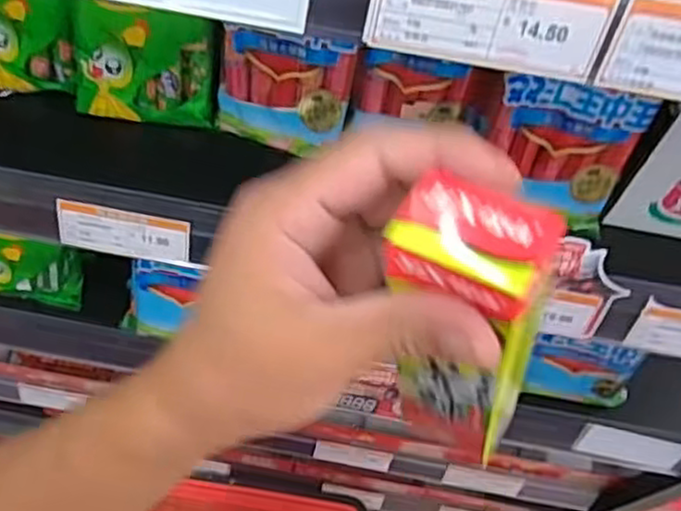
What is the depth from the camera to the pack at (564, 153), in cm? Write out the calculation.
Edges: (646, 98), (572, 230)
Actual size across the line of sight ≈ 10.2 cm
Size in pixels = √((646 - 572)² + (230 - 98)²) = 151 px
Focal length ≈ 720 px
Depth = focal length × actual size / size in pixels = 720 × 10.2 / 151 = 48.6 cm
